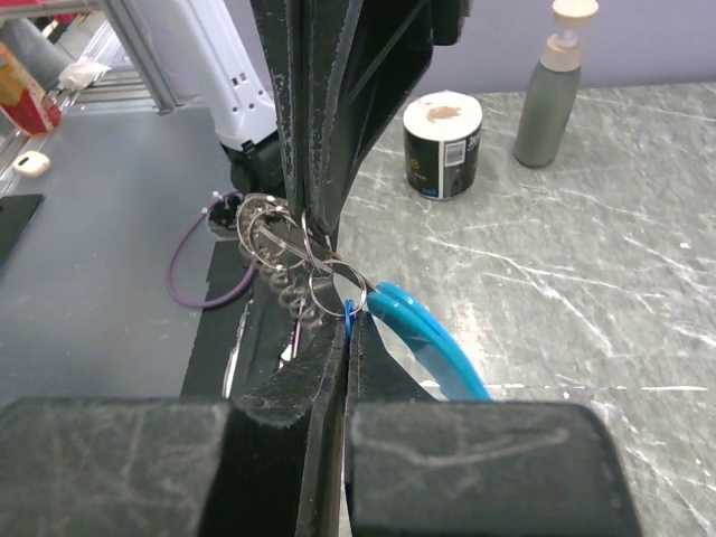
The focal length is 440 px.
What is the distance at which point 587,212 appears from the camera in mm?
578

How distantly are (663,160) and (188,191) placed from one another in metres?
0.69

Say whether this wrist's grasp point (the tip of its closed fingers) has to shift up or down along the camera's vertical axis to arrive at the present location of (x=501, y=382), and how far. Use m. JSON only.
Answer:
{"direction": "down", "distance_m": 0.103}

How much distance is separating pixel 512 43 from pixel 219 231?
1.787ft

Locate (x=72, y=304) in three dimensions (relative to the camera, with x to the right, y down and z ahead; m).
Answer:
(-0.382, 0.050, 0.566)

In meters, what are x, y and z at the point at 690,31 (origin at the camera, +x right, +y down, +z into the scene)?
(0.508, -0.367, 0.681)

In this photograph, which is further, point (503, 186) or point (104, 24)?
point (104, 24)

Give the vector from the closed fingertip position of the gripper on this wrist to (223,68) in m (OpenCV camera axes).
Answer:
(-0.133, -0.210, 0.275)

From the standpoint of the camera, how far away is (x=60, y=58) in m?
1.00

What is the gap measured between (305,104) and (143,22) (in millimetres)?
742

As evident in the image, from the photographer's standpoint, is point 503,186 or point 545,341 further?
point 503,186

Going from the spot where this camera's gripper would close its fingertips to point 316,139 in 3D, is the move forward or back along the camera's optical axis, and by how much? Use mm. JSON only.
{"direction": "back", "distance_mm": 25}

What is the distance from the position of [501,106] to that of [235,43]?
0.46 m

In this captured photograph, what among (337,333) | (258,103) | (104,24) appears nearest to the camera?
(337,333)

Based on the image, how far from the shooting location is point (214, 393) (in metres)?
0.48

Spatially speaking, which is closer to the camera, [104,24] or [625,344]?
[625,344]

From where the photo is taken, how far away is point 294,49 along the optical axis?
11.7 centimetres

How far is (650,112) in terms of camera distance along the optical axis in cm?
67.6

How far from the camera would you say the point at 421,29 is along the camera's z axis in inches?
5.84

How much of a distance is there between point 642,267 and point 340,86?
52.8cm

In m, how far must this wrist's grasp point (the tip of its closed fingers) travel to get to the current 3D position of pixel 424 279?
0.40

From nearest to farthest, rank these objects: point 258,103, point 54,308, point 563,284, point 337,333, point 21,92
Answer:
point 337,333 → point 258,103 → point 563,284 → point 54,308 → point 21,92

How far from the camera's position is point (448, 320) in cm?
50.8

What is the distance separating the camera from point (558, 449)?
1.24 inches

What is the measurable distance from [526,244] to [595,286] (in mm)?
95

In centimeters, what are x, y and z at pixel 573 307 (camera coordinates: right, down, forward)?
(23.8, 4.7, 50.3)

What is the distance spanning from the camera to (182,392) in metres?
0.48
